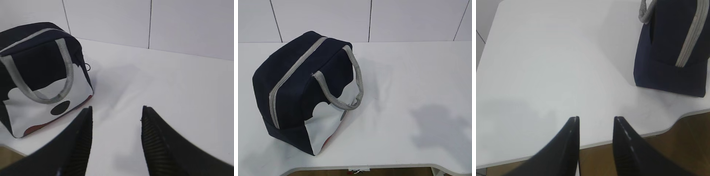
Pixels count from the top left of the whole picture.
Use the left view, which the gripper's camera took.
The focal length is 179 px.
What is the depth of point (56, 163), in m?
0.062
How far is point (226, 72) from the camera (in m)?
0.596
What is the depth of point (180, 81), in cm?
57.5
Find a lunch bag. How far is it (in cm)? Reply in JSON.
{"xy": [39, 69], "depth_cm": 38.0}
